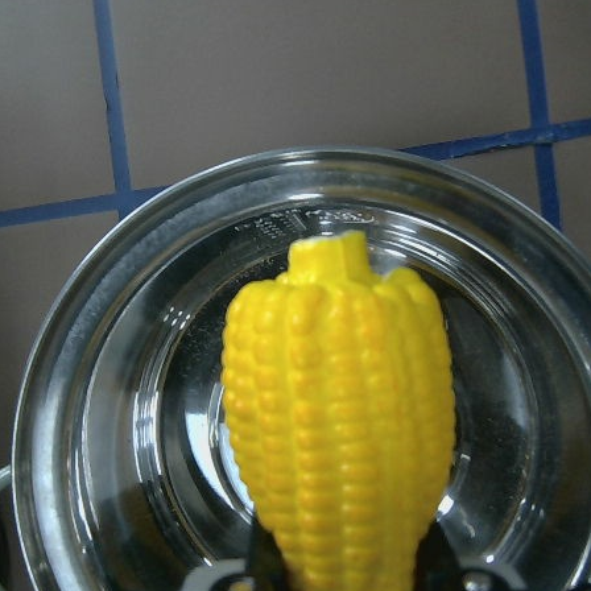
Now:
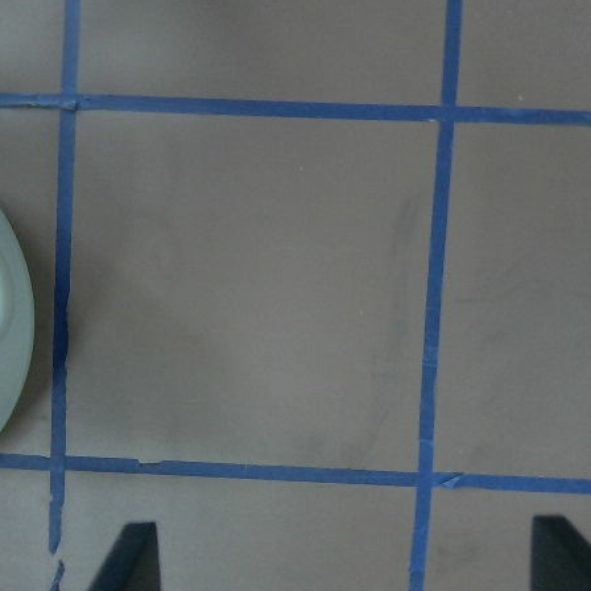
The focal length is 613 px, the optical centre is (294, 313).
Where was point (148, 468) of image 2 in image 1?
out of view
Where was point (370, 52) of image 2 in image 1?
out of view
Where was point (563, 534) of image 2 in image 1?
on the gripper
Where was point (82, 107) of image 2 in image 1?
[558, 138]
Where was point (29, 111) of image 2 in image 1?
[500, 154]
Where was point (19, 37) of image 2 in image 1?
[477, 75]
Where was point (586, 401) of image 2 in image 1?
out of view
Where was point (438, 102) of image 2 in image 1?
out of view
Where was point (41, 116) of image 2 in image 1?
[515, 158]
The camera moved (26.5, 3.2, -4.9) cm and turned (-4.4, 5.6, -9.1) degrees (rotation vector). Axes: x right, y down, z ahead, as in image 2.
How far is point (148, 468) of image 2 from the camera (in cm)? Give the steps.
Match in image 1: out of view, so can't triangulate
Depth by eye ≈ 40.8 cm
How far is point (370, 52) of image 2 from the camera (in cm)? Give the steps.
Match in image 1: out of view, so can't triangulate
Depth by eye ≈ 38.3 cm
